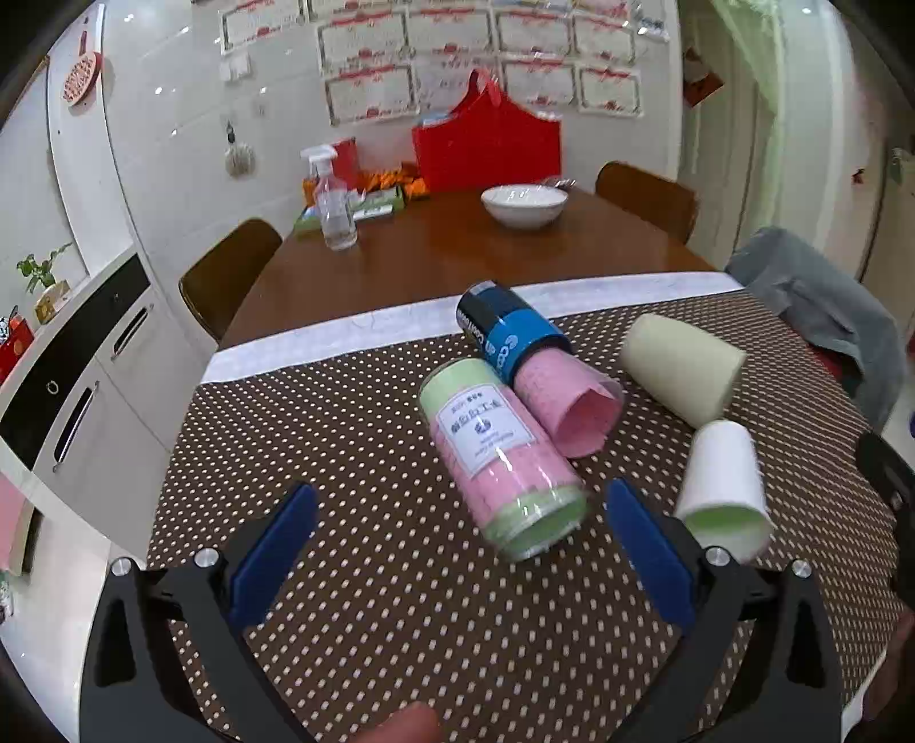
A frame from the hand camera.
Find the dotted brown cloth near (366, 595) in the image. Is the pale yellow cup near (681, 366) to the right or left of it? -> right
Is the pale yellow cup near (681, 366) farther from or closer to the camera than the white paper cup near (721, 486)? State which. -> farther
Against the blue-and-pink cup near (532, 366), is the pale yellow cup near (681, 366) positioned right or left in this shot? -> right
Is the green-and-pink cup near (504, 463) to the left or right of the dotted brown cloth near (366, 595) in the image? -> right
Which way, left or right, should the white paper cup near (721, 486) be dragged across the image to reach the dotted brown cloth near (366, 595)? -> left
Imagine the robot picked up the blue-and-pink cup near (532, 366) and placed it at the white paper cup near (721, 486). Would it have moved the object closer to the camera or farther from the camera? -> closer
